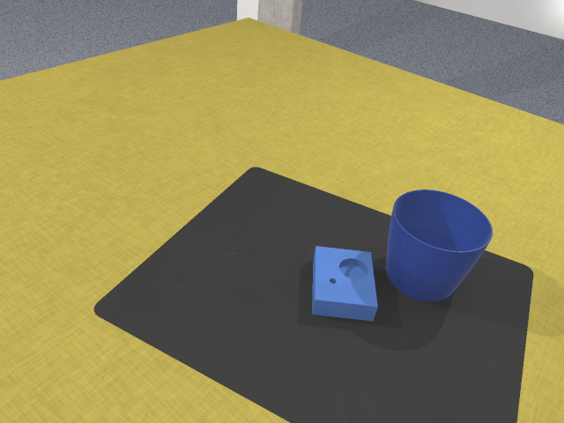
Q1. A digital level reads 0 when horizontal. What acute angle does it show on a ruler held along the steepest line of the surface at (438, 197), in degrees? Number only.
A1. 86

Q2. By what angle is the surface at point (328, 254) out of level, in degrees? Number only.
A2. 0

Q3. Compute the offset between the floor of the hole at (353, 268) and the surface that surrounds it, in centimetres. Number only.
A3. 1

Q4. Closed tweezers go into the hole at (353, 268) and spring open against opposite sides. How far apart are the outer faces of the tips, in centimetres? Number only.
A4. 3

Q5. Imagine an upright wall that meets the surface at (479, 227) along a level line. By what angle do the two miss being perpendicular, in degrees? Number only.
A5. 85

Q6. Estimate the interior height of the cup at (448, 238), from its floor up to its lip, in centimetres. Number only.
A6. 7

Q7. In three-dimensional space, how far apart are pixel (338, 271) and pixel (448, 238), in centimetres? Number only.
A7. 13

